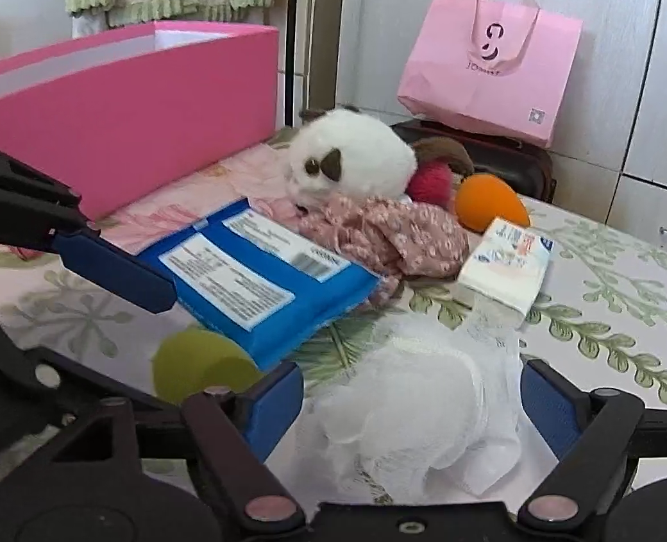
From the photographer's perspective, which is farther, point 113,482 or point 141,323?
point 141,323

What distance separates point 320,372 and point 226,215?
0.13m

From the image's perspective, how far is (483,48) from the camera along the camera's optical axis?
0.80 metres

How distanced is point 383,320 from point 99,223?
220 mm

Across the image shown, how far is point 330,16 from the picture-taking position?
1.23 meters

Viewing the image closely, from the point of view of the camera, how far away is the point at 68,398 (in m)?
0.10

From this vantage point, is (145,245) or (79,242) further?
(145,245)

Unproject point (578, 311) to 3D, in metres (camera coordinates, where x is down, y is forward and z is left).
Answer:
(0.024, 0.253, -0.142)

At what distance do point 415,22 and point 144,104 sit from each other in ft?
2.69

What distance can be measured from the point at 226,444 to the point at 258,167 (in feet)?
1.15

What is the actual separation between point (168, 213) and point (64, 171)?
85 millimetres

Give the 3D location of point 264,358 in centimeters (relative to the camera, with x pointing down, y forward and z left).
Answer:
(3.7, 19.8, 2.9)

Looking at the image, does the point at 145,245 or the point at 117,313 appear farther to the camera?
the point at 145,245

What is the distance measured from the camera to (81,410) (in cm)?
10.7

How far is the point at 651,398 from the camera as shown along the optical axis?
0.20m

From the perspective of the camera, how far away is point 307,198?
0.986 ft

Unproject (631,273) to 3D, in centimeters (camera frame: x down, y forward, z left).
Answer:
(0.2, 29.0, -20.8)

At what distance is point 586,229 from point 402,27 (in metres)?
0.81

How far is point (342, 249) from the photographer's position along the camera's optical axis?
255 millimetres

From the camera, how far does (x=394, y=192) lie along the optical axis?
31.1cm

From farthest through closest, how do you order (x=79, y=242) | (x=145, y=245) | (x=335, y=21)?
(x=335, y=21) > (x=145, y=245) > (x=79, y=242)

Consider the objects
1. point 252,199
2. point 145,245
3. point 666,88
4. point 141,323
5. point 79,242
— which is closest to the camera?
point 79,242

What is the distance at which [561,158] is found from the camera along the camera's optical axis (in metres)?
0.92
